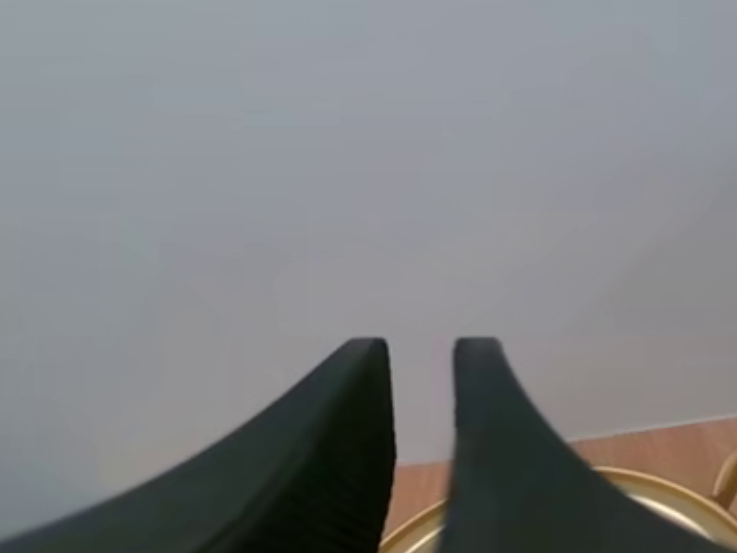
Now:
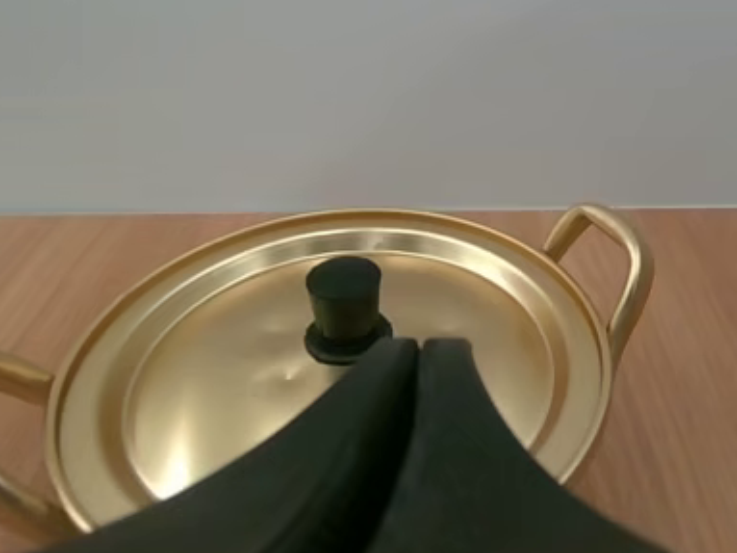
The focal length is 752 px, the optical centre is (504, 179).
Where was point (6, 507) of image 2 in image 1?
out of view
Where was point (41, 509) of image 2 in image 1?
out of view
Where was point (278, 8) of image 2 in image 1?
[431, 277]
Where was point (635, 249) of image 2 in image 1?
out of view
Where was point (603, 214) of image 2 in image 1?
out of view
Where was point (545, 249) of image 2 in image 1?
[715, 495]
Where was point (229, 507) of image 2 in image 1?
on the gripper
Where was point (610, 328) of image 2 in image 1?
out of view
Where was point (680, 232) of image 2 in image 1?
out of view
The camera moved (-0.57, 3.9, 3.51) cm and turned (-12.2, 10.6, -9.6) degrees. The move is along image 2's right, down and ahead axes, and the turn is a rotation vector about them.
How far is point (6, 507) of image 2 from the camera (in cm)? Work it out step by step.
Same point in image 1: out of view, so can't triangulate
Depth by eye ≈ 16.8 cm
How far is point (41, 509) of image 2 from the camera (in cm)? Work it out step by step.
Same point in image 1: out of view, so can't triangulate
Depth by eye ≈ 17.2 cm
